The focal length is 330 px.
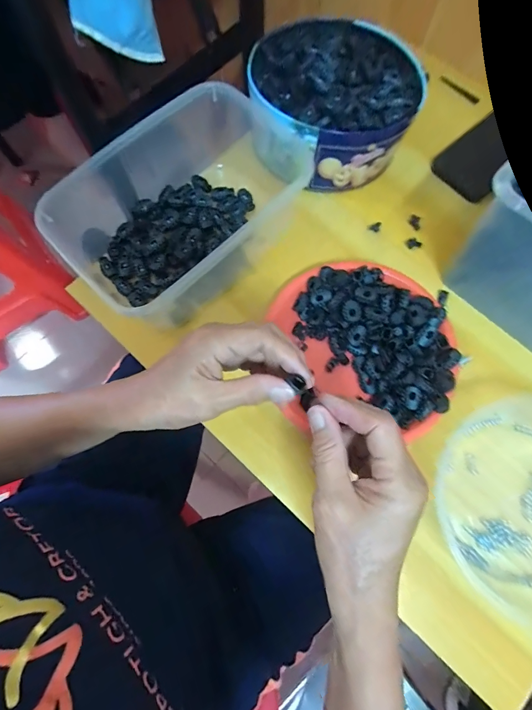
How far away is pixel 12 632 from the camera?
6.50 inches

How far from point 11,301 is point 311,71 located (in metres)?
0.78

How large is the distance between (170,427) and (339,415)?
121mm

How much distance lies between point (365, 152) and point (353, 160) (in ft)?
0.05

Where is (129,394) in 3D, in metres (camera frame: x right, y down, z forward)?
(-0.101, 0.029, 0.243)

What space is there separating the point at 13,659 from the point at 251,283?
33.9 cm

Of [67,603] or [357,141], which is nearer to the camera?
[67,603]

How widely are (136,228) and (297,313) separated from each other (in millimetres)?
211

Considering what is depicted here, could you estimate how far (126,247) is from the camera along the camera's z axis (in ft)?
1.25

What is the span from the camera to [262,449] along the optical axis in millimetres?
343

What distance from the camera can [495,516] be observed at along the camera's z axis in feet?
1.04

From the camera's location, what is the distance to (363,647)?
19.1 cm

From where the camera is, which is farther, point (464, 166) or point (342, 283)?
point (464, 166)

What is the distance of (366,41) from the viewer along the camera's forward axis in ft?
1.24

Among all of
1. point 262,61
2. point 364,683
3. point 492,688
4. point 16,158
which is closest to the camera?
point 364,683

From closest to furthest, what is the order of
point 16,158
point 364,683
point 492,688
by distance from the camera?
point 364,683 → point 492,688 → point 16,158

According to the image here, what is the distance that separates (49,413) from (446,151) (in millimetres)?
536

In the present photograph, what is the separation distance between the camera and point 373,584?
0.627 ft

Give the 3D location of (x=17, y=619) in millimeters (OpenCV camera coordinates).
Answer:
(-128, 136, 170)

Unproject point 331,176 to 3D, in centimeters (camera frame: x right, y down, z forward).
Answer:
(7.8, -21.1, 38.9)

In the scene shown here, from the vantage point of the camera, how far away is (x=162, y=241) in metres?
0.36

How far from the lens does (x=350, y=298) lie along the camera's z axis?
1.094 ft

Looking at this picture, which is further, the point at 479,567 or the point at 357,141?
the point at 357,141
